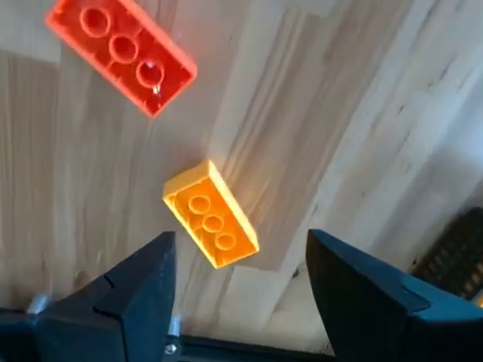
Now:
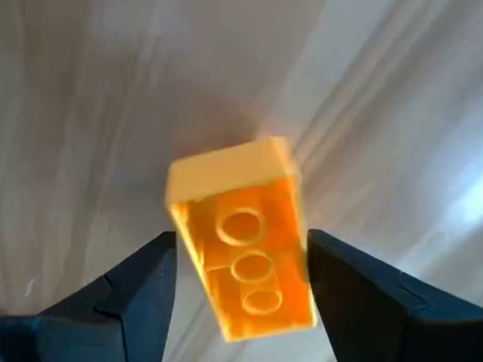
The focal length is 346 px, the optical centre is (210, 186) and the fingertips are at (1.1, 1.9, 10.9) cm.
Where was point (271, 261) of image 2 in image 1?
[220, 218]
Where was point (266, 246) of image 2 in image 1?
[215, 211]
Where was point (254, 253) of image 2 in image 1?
[210, 216]
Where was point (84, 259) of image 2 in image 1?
[127, 235]
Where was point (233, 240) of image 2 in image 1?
[198, 211]
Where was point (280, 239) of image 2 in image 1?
[220, 206]
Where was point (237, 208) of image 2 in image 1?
[194, 195]
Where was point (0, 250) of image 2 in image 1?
[84, 234]
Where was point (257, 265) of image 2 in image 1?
[215, 222]
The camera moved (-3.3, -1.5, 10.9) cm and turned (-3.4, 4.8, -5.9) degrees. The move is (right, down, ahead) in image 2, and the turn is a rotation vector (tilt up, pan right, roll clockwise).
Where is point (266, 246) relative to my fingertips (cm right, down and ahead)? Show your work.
Match in image 1: (215, 211)
Lens distortion: small
Corrected for the turn = (215, 211) rotated by (3.4, -4.8, 5.9) degrees = (184, 189)
Disparity in x = 184 - 266 = -82 px
Pixels from centre = 184 - 210 = -26 px
Depth = (focal length · move right - pixels from centre · move ahead) / disparity = (346 · (-3.3) - (-26) · 10.9) / (-82) = (-1141.8 - (-283.4)) / (-82) = -858.4 / (-82) = 10.5 cm
Right of the camera = (x - centre x) · depth / focal length = (266 - 210) · 10.5 / 346 = 1.7 cm
Down from the camera = (y - centre y) · depth / focal length = (246 - 186) · 10.5 / 346 = 1.8 cm
Offset = (right, down, depth) - fingertips = (1.7, 1.8, 10.5) - (1.1, 1.9, 10.9) = (0.6, -0.1, -0.4) cm
Between the fingers? yes
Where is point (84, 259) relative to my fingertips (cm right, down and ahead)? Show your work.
Match in image 1: (127, 235)
Lens distortion: small
Corrected for the turn = (127, 235) rotated by (3.4, -4.8, 5.9) degrees = (93, 205)
Disparity in y = 205 - 259 = -54 px
Pixels from centre = 205 - 186 = 19 px
Depth = (focal length · move down - pixels from centre · move ahead) / disparity = (346 · (-1.5) - 19 · 10.9) / (-54) = (-519 - 207.1) / (-54) = -726.1 / (-54) = 13.4 cm
Right of the camera = (x - centre x) · depth / focal length = (84 - 210) · 13.4 / 346 = -4.9 cm
Down from the camera = (y - centre y) · depth / focal length = (259 - 186) · 13.4 / 346 = 2.8 cm
Offset = (right, down, depth) - fingertips = (-4.9, 2.8, 13.4) - (1.1, 1.9, 10.9) = (-6.0, 0.9, 2.5) cm
Between the fingers? no
